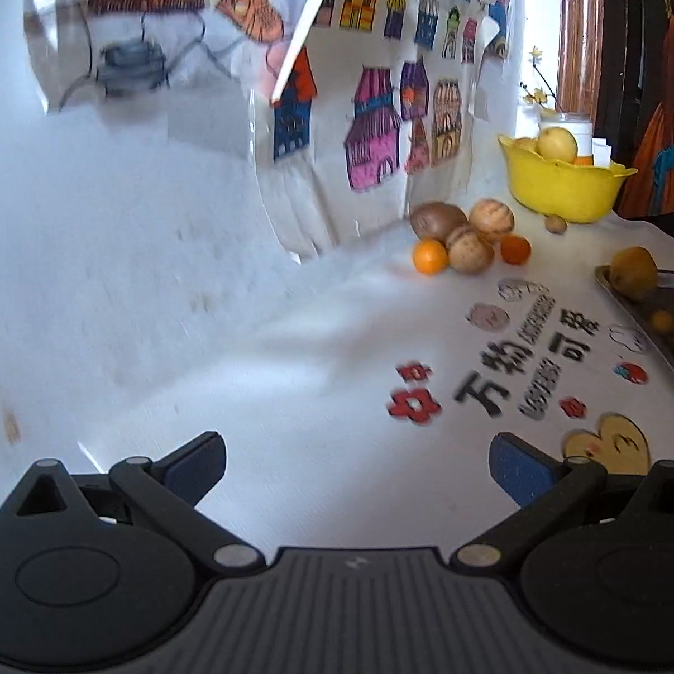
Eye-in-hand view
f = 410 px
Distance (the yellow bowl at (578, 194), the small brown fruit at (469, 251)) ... 260mm
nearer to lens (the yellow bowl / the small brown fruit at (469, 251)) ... the small brown fruit
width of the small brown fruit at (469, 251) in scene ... 46mm
